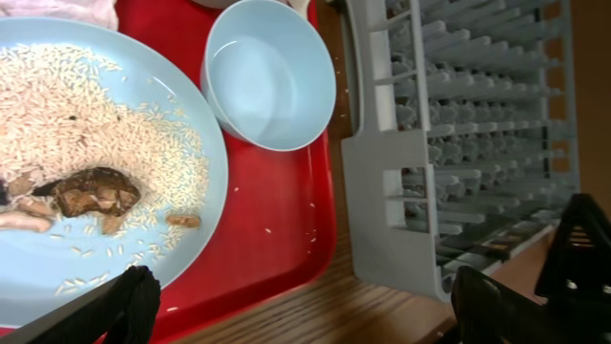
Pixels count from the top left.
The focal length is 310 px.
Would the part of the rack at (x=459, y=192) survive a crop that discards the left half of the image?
yes

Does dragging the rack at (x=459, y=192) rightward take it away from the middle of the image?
yes

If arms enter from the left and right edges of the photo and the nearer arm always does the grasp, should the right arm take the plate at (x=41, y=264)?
no

